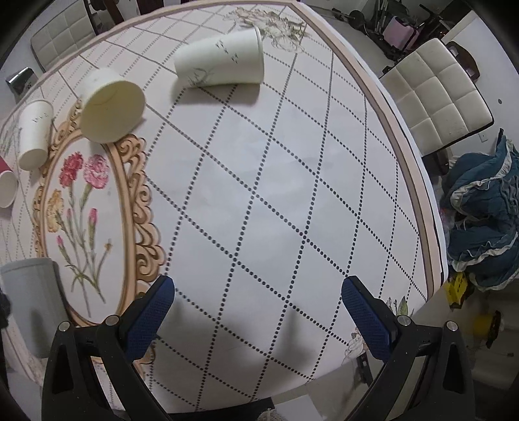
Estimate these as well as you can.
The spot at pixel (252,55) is 6cm above the table.
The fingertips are 5cm off the table.
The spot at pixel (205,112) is 0cm above the table.
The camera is 18cm above the table.
